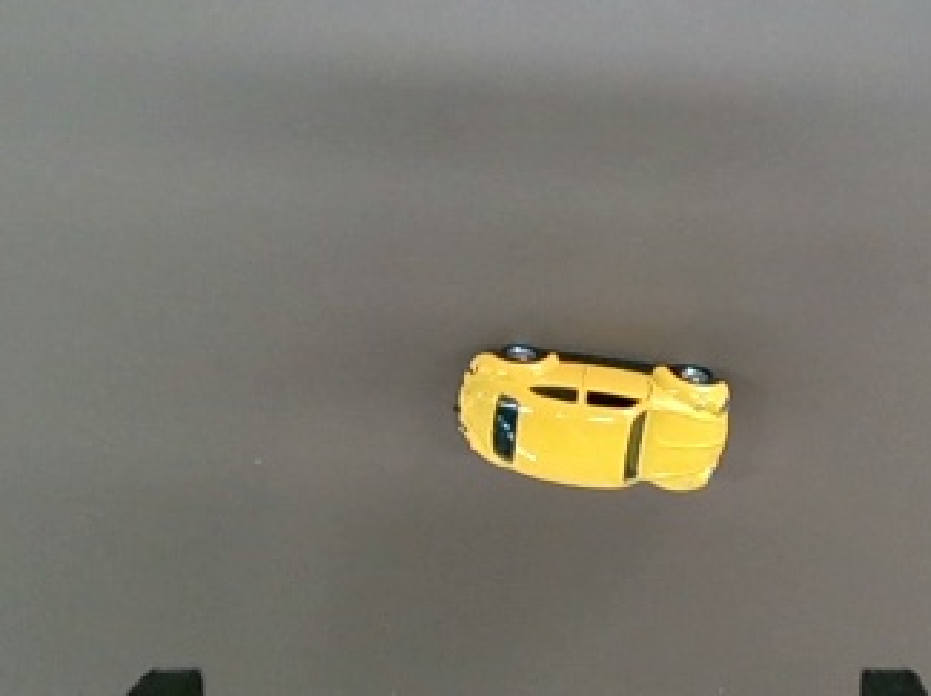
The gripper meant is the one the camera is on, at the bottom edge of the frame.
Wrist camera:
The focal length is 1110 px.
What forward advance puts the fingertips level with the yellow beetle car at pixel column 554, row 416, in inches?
9.7 inches
